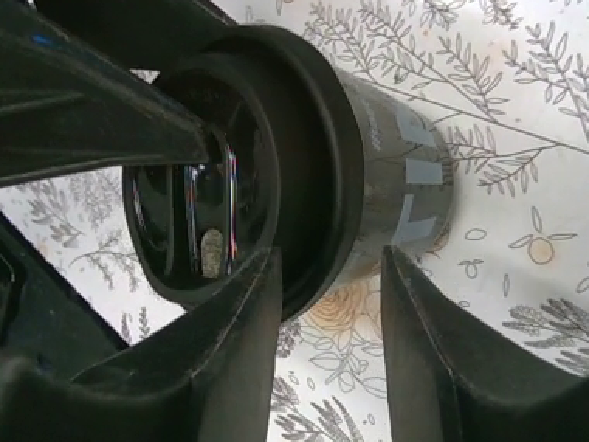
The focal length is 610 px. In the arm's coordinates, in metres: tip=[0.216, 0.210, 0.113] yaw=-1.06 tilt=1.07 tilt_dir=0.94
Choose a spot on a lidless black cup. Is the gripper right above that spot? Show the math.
Lidless black cup: pixel (329, 172)
Where the gripper would land: (347, 260)
Error right in the picture ≈ -0.003 m
Error up in the picture ≈ 0.023 m
Picture right, in the arm's axes = (cos(yaw), sin(yaw)) = (cos(-1.06), sin(-1.06)) = (0.489, -0.872)
Picture up, in the arm's axes = (-sin(yaw), cos(yaw)) = (0.872, 0.489)
Move = error right × picture right + error up × picture up = -0.003 × (0.489, -0.872) + 0.023 × (0.872, 0.489) = (0.019, 0.014) m
Target = tip + move = (0.216, 0.210) + (0.019, 0.014) = (0.235, 0.224) m
Length of the move = √(0.019² + 0.014²) = 0.024 m
Lined up (within 0.02 m)? 0.024 ≥ 0.02, so no
